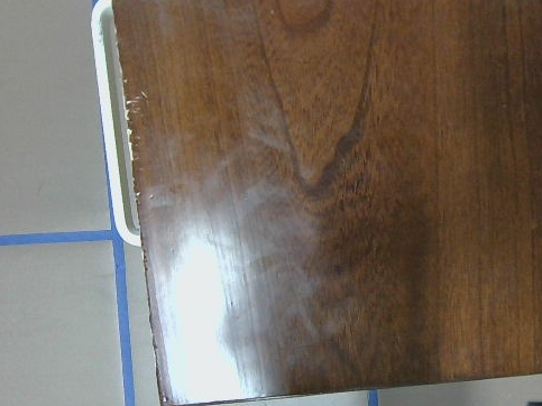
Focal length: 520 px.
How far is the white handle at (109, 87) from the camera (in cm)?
34.0
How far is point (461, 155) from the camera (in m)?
0.286
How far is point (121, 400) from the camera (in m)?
0.517
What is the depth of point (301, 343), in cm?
29.3
